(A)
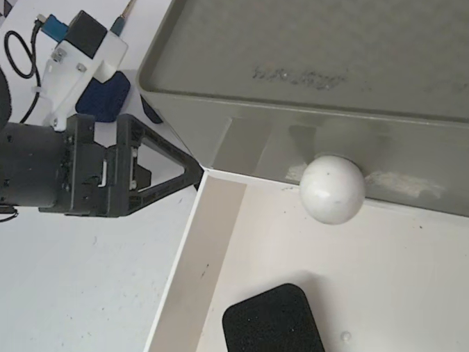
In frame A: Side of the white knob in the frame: right.
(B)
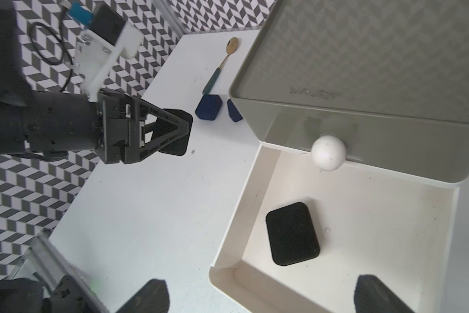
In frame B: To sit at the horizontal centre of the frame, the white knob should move left.
